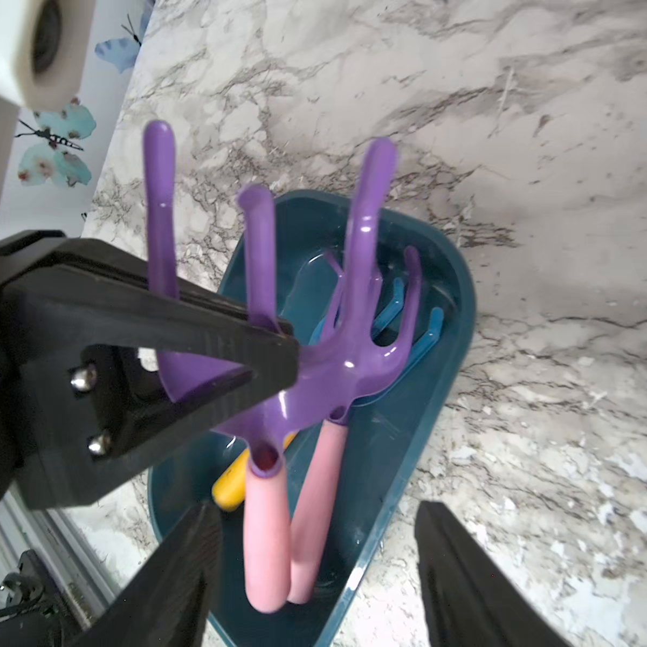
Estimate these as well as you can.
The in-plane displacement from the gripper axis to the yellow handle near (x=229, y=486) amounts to 59 millimetres left and 139 millimetres down.
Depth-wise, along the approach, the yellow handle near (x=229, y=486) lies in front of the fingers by 130 millimetres.
